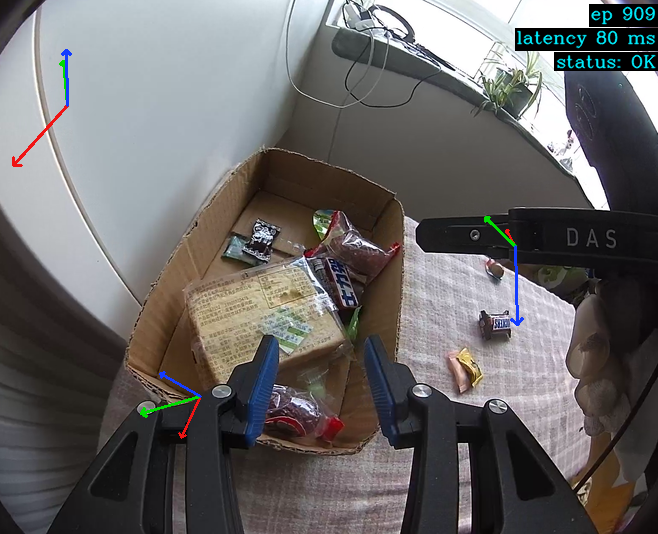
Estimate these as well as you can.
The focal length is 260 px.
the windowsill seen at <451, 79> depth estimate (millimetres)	455
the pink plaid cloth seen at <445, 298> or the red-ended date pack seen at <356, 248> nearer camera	red-ended date pack
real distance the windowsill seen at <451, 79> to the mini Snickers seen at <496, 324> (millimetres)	559
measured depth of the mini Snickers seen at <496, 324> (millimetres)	288
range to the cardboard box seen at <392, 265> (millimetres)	239
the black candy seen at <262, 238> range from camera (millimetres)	249
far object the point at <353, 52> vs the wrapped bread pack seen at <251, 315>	point at <353, 52>
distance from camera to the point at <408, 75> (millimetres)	476
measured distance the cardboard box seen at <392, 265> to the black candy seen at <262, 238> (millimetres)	128
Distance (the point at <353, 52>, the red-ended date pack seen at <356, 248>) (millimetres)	530
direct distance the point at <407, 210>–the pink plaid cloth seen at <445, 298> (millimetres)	544
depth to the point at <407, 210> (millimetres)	794
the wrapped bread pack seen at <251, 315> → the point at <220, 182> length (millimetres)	221
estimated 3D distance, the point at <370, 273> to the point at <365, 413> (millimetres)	126
